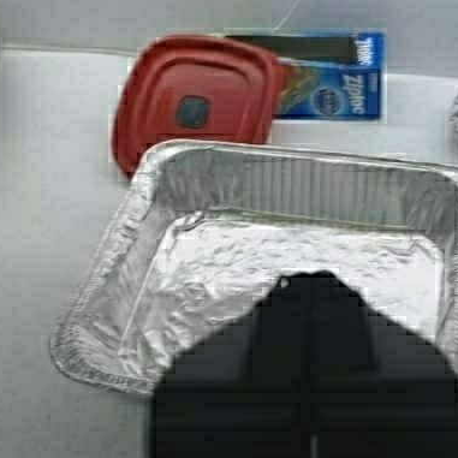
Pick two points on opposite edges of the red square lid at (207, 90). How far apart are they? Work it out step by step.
Actual span: about 14.9 cm
Endpoints: (117, 114), (281, 72)
Apparent span = sqrt((281 - 117)^2 + (114 - 72)^2) = 169 px
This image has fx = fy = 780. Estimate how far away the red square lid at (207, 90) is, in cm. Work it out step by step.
Depth = focal length * actual span / apparent span = 780 * 14.9 / 169 = 68.8 cm
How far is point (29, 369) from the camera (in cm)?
53.8
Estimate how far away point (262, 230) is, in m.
0.618
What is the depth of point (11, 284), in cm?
59.1
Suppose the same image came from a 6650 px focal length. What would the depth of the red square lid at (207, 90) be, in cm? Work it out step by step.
Depth = focal length * actual span / apparent span = 6650 * 14.9 / 169 = 586.3 cm
